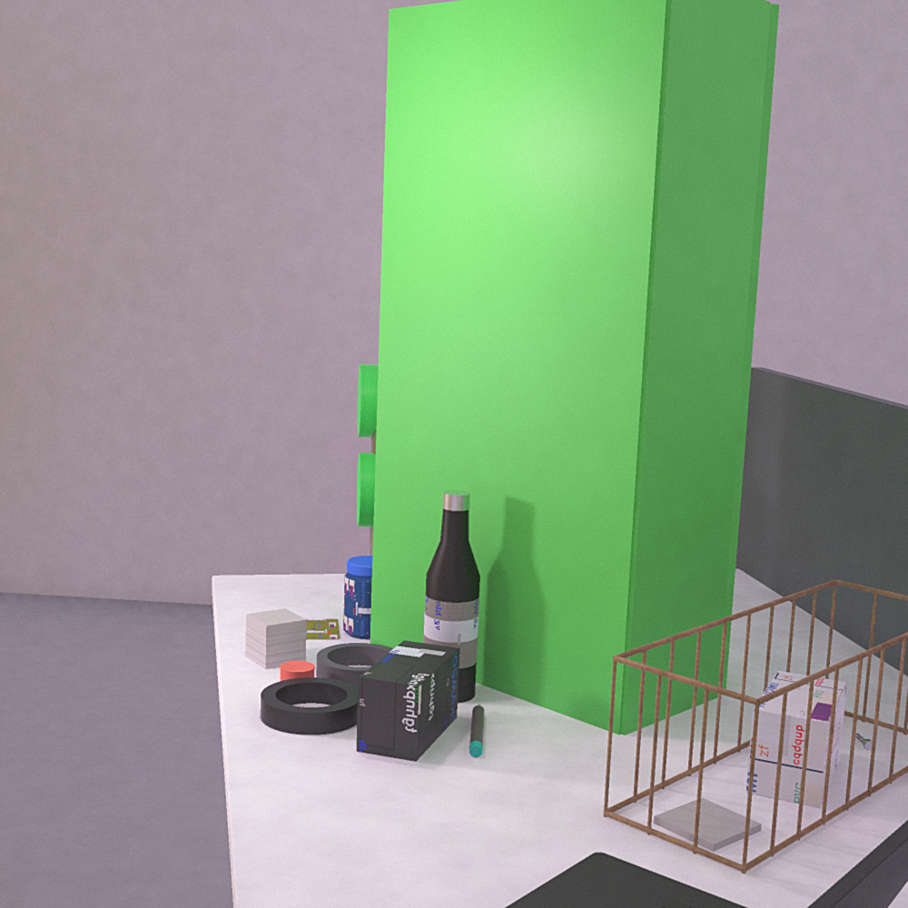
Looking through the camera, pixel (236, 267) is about 4.8m away.
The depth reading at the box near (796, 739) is 1.2m.
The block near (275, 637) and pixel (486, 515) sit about 0.3m from each other.
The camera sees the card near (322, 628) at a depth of 1.7m.
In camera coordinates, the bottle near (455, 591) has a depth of 1.4m.
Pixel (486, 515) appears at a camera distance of 1.5m.
